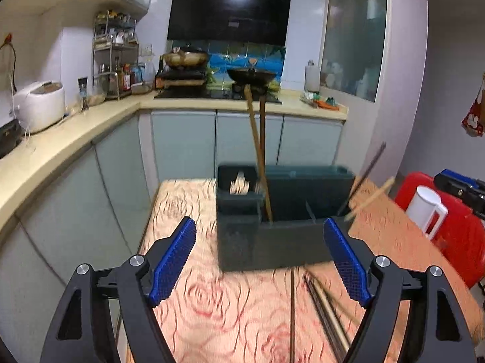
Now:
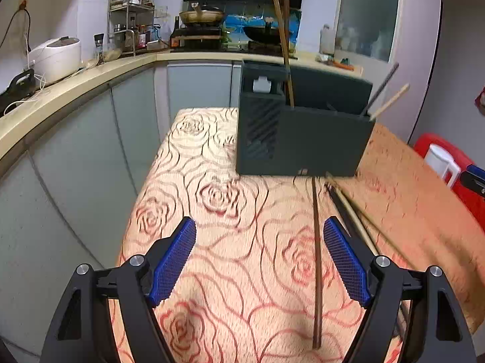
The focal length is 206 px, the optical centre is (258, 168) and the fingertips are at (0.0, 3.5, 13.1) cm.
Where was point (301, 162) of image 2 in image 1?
[280, 260]
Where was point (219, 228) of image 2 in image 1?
[207, 329]
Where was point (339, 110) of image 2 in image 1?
[318, 216]
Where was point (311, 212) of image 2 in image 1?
[288, 308]
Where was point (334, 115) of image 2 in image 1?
[310, 225]
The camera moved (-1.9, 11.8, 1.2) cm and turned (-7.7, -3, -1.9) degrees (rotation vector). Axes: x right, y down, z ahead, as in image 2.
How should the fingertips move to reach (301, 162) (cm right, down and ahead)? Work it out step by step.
Same point in image 1: (280, 260)
Lens distortion: too large to triangulate
Depth ≈ 31.2 cm
Right of the camera ≈ 6.7 cm
Down from the camera ≈ -0.9 cm
From the fingertips = (right, down, depth) - fingertips = (6.7, -0.9, 31.2) - (0.0, 3.5, 13.1) = (6.7, -4.4, 18.1) cm
Between the fingers? no
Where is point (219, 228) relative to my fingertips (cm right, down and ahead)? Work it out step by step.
Same point in image 1: (207, 329)
Lens distortion: too large to triangulate
Depth ≈ 23.1 cm
Right of the camera ≈ -4.5 cm
Down from the camera ≈ 7.1 cm
From the fingertips = (right, down, depth) - fingertips = (-4.5, 7.1, 23.1) - (0.0, 3.5, 13.1) = (-4.5, 3.6, 10.0) cm
Between the fingers? no
